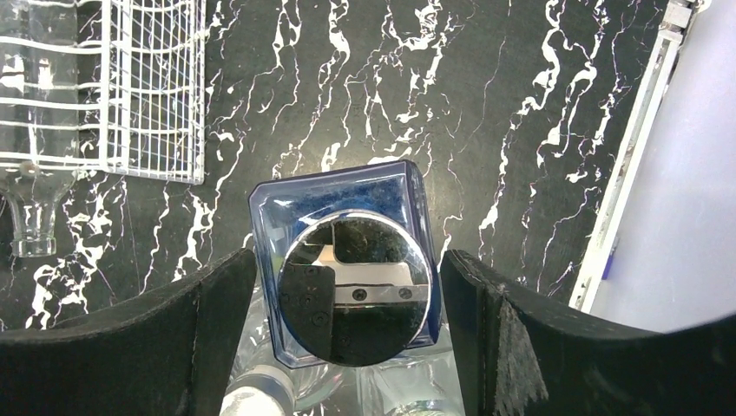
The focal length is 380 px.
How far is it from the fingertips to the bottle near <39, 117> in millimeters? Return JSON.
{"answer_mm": 410}

